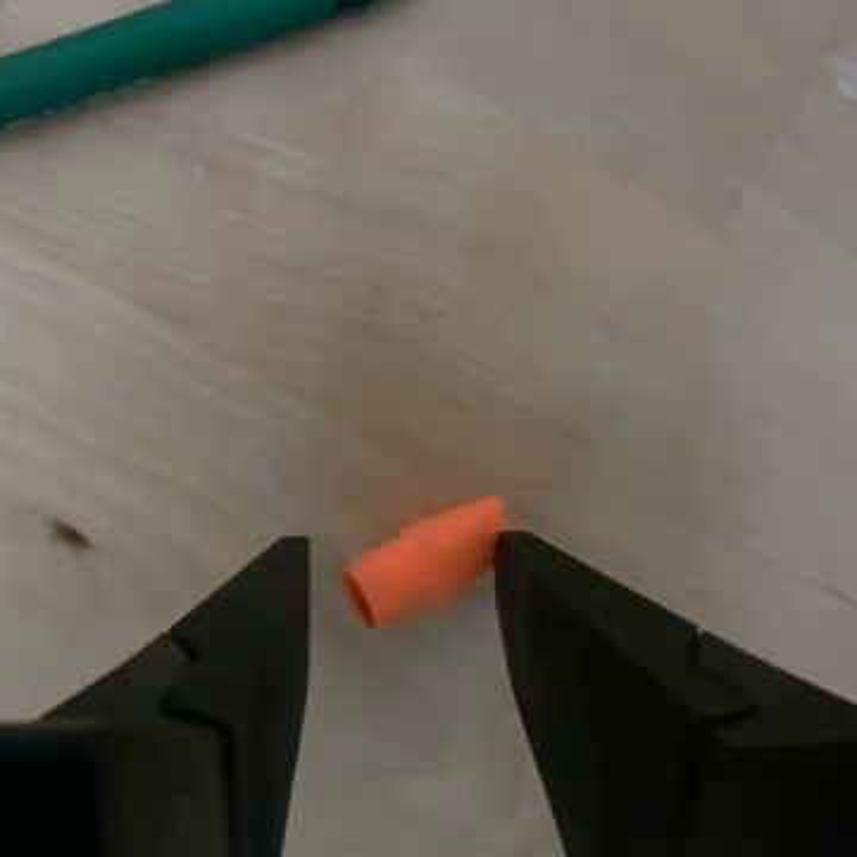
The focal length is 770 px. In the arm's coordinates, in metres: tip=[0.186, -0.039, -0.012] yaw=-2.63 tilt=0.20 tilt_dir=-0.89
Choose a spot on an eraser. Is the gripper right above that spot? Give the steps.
Eraser: at (424, 565)
Going straight down, the gripper lands at: (402, 564)
Error right in the picture ≈ 0.003 m
Error up in the picture ≈ 0.002 m
Picture right, in the arm's axes = (cos(yaw), sin(yaw)) = (cos(-2.63), sin(-2.63)) = (-0.872, -0.490)
Picture up, in the arm's axes = (-sin(yaw), cos(yaw)) = (0.490, -0.872)
Move = error right × picture right + error up × picture up = 0.003 × (-0.872, -0.490) + 0.002 × (0.490, -0.872) = (-0.002, -0.003) m
Goal = tip + move = (0.186, -0.039) + (-0.002, -0.003) = (0.184, -0.042) m
Length of the move = √((-0.002)² + (-0.003)²) = 0.004 m
Lined up (within 0.02 m)? 0.004 < 0.02, so yes
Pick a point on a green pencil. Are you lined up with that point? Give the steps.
Green pencil: at (39, 89)
Going straight down, the gripper lands at: (402, 564)
Error right in the picture ≈ -0.047 m
Error up in the picture ≈ 0.065 m
Picture right, in the arm's axes = (cos(yaw), sin(yaw)) = (cos(-2.63), sin(-2.63)) = (-0.872, -0.490)
Picture up, in the arm's axes = (-sin(yaw), cos(yaw)) = (0.490, -0.872)
Move = error right × picture right + error up × picture up = -0.047 × (-0.872, -0.490) + 0.065 × (0.490, -0.872) = (0.073, -0.034) m
Goal = tip + move = (0.186, -0.039) + (0.073, -0.034) = (0.259, -0.073) m
Length of the move = √(0.073² + (-0.034)²) = 0.081 m
Lined up (within 0.02 m)? 0.081 ≥ 0.02, so no
